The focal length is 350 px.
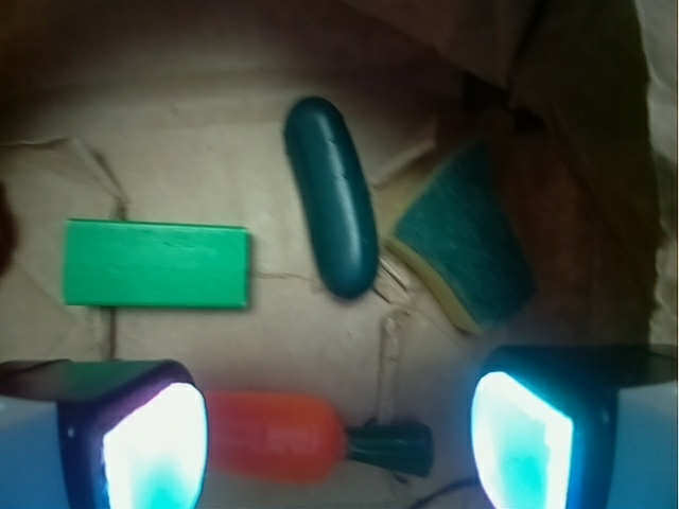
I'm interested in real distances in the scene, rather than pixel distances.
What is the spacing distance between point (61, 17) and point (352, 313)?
0.16 metres

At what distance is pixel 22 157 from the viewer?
13.3cm

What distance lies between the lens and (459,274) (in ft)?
0.37

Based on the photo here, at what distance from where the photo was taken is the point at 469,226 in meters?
0.12

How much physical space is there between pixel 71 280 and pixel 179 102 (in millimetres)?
80

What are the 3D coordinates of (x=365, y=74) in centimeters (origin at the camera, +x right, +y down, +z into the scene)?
(1.8, -7.6, 14.1)

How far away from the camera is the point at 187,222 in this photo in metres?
0.14

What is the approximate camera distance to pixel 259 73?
139 mm

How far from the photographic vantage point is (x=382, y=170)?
0.14 metres

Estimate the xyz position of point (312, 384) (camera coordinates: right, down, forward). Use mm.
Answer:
(-4, 49, 137)

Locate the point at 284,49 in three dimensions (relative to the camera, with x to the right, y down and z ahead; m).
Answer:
(-0.015, -0.084, 0.137)

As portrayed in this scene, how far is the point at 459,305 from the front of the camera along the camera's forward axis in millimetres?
119

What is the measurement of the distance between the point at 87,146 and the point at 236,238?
76mm

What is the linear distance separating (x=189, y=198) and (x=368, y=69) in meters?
0.09

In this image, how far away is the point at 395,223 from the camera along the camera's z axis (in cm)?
12.1

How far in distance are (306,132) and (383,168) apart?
1.29 inches

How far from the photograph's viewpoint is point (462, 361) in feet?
0.45

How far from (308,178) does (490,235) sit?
66 mm
